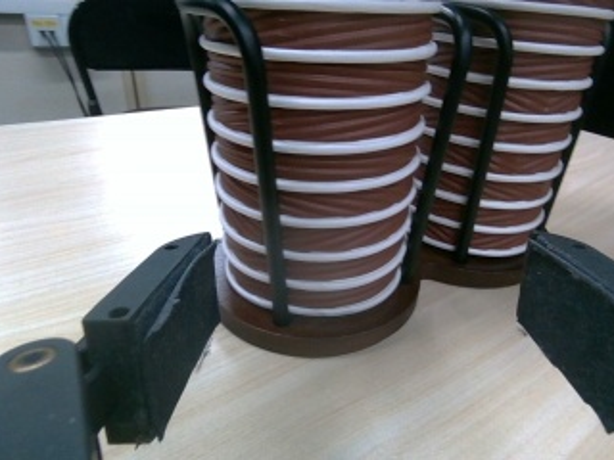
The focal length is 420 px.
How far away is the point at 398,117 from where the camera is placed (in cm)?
14.2

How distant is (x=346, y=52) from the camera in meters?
0.122

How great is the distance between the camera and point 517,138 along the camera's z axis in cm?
18.5

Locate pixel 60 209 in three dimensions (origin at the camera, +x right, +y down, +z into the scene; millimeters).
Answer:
(-159, -13, 276)

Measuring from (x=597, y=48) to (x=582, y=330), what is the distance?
0.513ft

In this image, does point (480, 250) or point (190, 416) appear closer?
point (190, 416)

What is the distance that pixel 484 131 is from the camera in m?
0.180

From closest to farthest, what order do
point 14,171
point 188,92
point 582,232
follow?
point 582,232, point 14,171, point 188,92

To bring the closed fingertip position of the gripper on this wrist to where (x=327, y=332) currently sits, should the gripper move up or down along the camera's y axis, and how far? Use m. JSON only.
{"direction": "down", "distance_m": 0.034}

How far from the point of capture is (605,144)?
452 millimetres

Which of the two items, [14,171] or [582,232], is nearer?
[582,232]

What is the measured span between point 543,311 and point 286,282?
97 mm

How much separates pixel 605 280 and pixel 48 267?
0.240 metres

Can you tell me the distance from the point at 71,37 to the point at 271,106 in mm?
971

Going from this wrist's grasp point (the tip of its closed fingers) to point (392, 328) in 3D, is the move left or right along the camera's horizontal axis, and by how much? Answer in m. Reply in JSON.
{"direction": "right", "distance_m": 0.022}

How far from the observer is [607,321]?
7.1cm

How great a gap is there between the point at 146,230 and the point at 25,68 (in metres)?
1.330

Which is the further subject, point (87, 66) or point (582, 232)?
point (87, 66)

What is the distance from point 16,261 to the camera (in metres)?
0.225

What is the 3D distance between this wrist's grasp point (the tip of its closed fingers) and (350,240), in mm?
44

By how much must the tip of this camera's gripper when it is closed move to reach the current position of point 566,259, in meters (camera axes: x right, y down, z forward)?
(0.038, -0.002, -0.031)

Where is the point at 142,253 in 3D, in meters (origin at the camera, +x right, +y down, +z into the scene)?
(-0.090, 0.013, 0.234)

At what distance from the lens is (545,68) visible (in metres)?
0.170

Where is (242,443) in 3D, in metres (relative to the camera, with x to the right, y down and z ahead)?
(-0.021, 0.071, 0.140)

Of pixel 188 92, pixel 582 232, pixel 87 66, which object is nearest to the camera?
pixel 582 232

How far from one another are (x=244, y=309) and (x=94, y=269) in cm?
9.4

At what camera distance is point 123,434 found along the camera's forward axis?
6.3 cm
